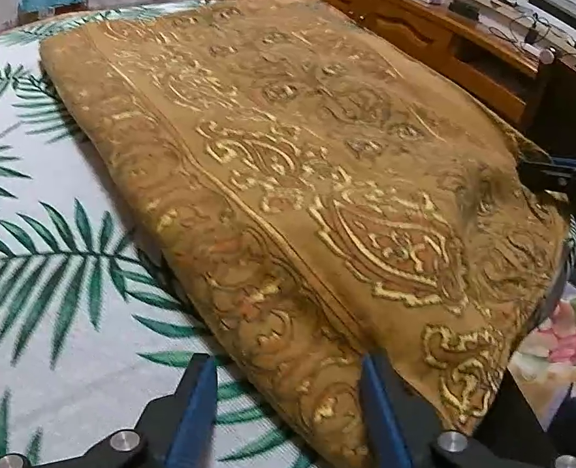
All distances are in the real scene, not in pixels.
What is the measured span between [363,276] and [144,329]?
0.251 ft

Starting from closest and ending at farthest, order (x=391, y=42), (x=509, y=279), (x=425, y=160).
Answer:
1. (x=509, y=279)
2. (x=425, y=160)
3. (x=391, y=42)

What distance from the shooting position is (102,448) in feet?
0.22

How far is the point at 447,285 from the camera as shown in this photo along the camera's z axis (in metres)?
0.14

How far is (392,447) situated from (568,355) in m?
0.55

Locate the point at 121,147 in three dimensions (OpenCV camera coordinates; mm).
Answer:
(-72, -39, 164)

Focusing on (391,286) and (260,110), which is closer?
(391,286)

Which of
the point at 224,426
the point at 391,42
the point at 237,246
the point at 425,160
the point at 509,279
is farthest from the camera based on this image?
the point at 391,42

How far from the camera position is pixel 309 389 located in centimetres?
11.4

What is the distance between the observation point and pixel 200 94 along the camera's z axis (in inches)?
8.06

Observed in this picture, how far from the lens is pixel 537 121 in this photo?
68.2 centimetres

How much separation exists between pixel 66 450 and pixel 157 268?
0.08 meters

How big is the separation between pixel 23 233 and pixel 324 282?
0.13 metres

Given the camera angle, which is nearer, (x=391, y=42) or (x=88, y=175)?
(x=88, y=175)

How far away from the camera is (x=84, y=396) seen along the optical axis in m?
0.11

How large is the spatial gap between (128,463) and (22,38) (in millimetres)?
384

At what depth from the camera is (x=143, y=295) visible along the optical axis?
0.458ft

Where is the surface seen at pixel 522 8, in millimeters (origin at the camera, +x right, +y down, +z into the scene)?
(897, -897, 1200)

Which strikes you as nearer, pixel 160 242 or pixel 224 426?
pixel 224 426

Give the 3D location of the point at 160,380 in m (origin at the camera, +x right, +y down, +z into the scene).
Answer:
(-0.041, 0.046, 0.119)

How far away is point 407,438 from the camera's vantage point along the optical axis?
7.7cm

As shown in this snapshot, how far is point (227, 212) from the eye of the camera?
14.2 centimetres

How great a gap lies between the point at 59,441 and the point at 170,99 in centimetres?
16.3
